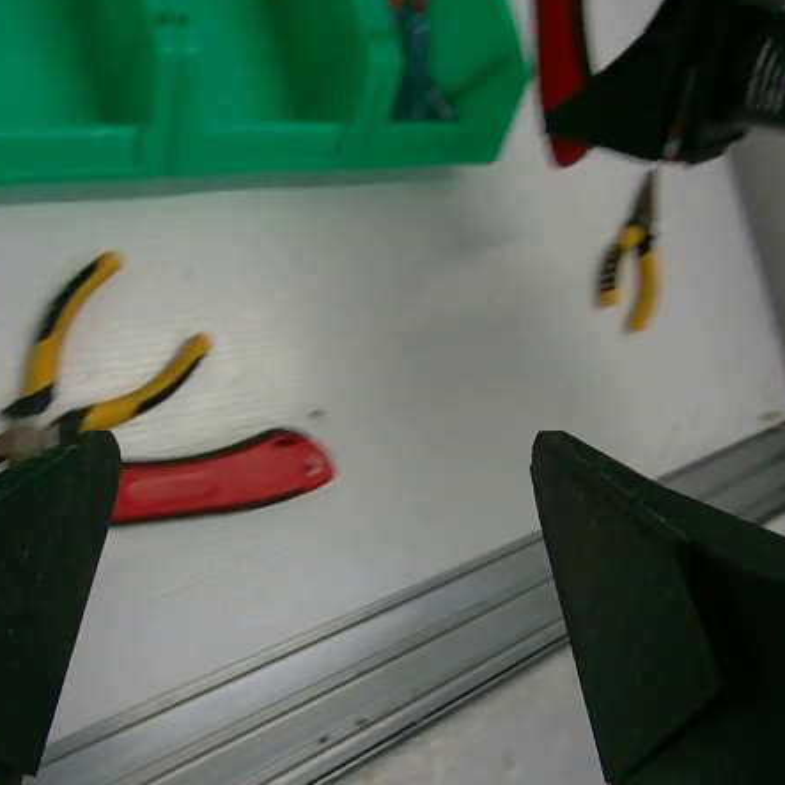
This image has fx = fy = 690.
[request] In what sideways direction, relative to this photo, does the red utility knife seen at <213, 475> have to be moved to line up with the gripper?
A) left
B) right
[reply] B)
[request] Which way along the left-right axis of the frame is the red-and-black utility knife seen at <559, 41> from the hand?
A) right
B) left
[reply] A)
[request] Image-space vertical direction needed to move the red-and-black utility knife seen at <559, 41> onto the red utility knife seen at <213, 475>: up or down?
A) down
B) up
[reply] A)
